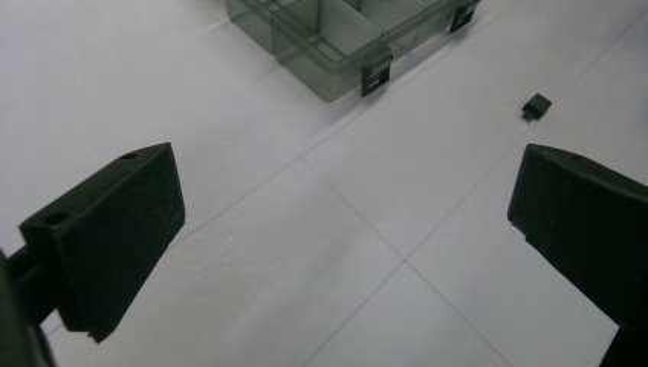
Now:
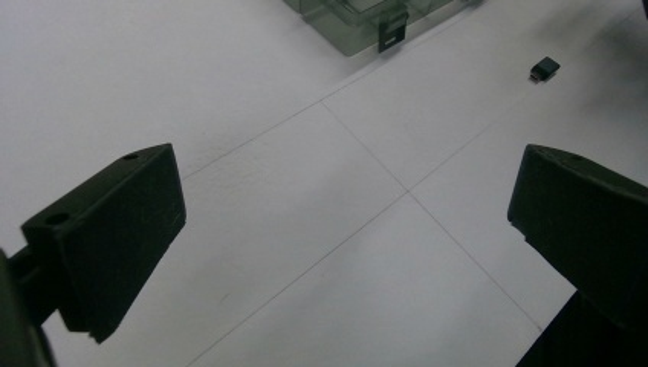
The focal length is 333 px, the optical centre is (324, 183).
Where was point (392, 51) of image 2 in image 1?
[376, 94]
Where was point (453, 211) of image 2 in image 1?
[456, 281]
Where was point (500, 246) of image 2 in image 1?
[511, 319]
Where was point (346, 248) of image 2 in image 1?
[340, 338]
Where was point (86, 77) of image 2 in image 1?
[26, 142]
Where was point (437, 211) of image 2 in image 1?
[439, 282]
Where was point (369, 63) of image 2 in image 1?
[352, 109]
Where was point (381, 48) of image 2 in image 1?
[364, 91]
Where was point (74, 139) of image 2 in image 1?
[9, 223]
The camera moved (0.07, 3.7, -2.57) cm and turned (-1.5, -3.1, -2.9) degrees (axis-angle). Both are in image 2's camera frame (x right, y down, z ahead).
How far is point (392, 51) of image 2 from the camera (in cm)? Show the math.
In image 1: (376, 94)
Lens distortion: small
Without the rotation = (376, 94) rotated by (1.5, 3.1, 2.9) degrees = (400, 87)
Shift in y = 87 - 51 = 36 px
Pixels from centre = 87 - 183 = -96 px
Depth = (focal length × move down - pixels from centre × move ahead) / shift = (333 × 3.7 - (-96) × (-2.57)) / 36 = (1232.1 - 246.72) / 36 = 985.38 / 36 = 27.4 cm
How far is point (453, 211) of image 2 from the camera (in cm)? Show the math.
In image 1: (456, 281)
Lens distortion: small
Without the rotation = (456, 281) rotated by (1.5, 3.1, 2.9) degrees = (471, 281)
Shift in y = 281 - 211 = 70 px
Pixels from centre = 281 - 183 = 98 px
Depth = (focal length × move down - pixels from centre × move ahead) / shift = (333 × 3.7 - 98 × (-2.57)) / 70 = (1232.1 - (-251.86)) / 70 = 1483.96 / 70 = 21.2 cm
